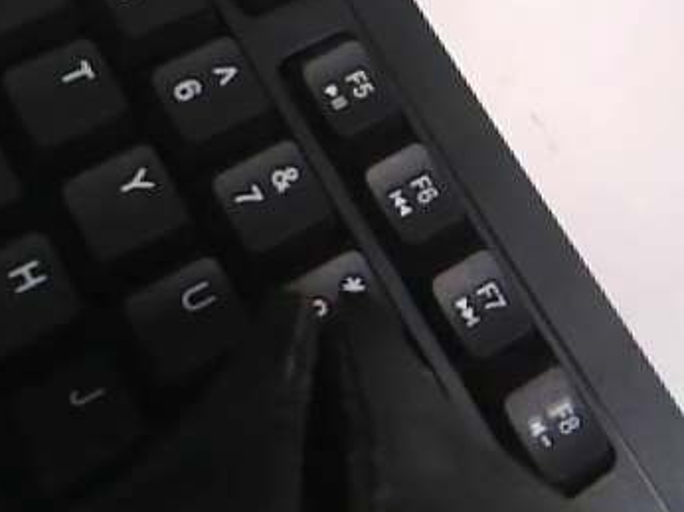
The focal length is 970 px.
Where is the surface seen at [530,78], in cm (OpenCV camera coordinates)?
(3.6, -3.4, 18.5)

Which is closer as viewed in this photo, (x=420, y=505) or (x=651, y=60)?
(x=420, y=505)

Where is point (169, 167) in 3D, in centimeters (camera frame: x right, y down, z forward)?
(-2.6, -1.3, 14.4)

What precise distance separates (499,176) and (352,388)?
7.0 cm

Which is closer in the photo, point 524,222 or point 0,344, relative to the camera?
point 0,344

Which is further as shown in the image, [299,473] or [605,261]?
[605,261]

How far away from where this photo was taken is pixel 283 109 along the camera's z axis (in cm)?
15.0

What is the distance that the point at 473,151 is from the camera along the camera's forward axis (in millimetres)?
154

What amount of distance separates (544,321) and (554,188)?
0.040 meters

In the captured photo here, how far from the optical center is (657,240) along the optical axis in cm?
18.3

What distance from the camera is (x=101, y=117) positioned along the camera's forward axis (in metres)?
0.141

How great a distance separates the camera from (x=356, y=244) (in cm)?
14.6

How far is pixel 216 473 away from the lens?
7.7cm

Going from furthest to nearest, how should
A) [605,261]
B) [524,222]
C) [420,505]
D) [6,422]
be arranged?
[605,261]
[524,222]
[6,422]
[420,505]

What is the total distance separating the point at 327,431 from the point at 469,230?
54 mm

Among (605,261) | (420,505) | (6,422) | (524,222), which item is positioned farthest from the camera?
(605,261)

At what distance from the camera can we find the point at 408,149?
0.148 metres

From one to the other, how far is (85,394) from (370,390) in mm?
56

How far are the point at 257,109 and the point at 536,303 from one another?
0.051 metres

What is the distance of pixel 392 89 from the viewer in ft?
0.499

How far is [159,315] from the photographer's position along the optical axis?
13.7 cm

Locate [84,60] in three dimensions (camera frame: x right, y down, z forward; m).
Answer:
(-0.039, -0.029, 0.142)

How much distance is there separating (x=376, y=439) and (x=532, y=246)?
0.077 meters
